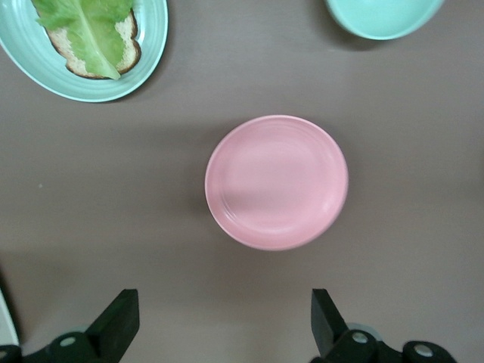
Robot, is the pink plate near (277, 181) under 0.6 m from your finger tips? Format: JSON
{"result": true}
